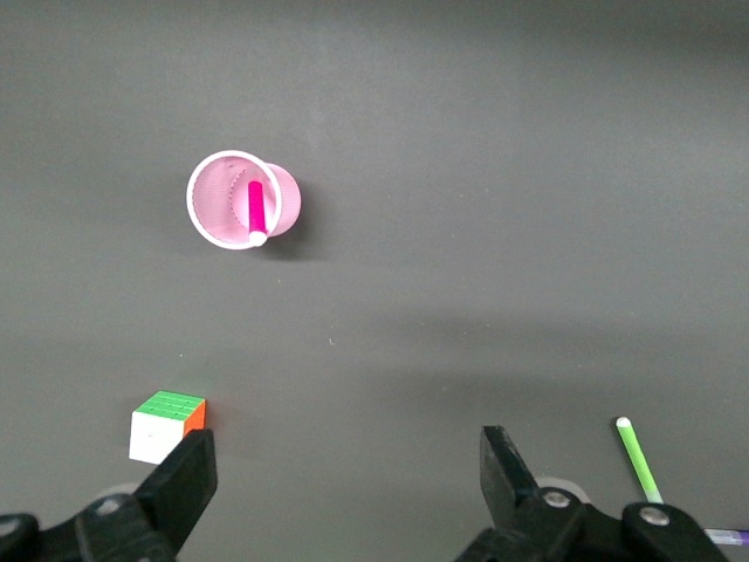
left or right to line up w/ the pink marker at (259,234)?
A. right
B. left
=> B
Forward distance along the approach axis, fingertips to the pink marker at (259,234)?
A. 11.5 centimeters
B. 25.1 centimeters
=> B
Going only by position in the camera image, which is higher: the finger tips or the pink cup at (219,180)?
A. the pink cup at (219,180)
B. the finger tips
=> A
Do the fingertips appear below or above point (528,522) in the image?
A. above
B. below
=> A
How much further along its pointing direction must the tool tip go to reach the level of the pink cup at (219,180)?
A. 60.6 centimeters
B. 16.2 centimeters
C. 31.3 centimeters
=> C
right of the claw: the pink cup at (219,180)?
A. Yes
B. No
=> B
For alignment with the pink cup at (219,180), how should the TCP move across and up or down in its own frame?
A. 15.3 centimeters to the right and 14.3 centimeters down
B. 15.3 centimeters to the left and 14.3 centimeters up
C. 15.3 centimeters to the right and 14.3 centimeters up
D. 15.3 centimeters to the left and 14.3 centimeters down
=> B
